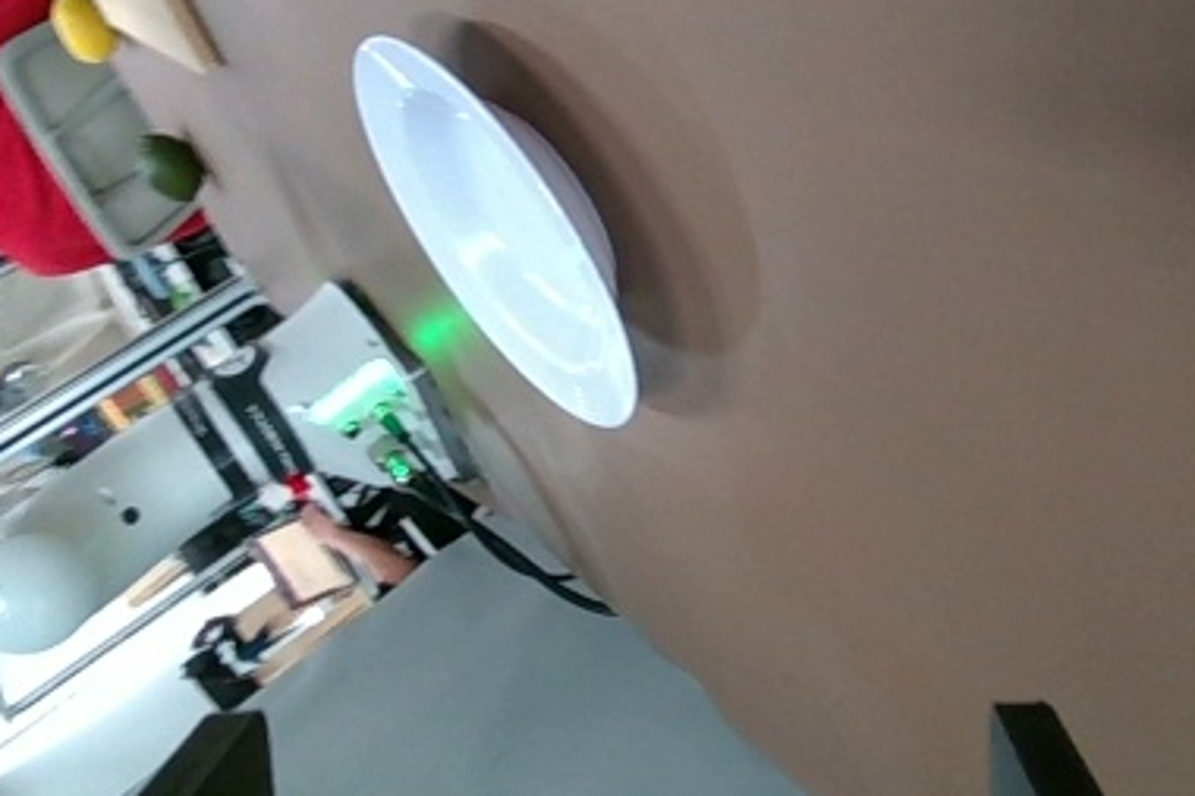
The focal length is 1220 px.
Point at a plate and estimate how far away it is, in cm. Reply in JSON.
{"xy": [504, 231], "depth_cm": 64.1}
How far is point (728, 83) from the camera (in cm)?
40.9
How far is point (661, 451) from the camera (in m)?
0.689
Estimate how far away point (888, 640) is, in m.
0.581
